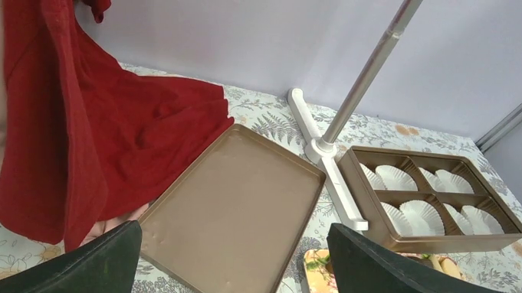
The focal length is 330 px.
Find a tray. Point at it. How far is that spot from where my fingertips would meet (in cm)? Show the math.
Where the fingertips would meet: pixel (236, 228), depth ≈ 14.9 cm
Tray: pixel (224, 223), depth ≈ 48.5 cm
Forward = object depth − fingertip depth = 48.5 − 14.9 = 33.6 cm
Right of the fingertips ≈ -2.2 cm
Down from the fingertips ≈ 3.5 cm
Distance = √(forward² + right² + down²) = √(33.6² + (-2.2)² + 3.5²) = 33.9 cm
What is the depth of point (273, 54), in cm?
67.7
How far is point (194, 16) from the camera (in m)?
0.602
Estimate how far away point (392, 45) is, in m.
0.475
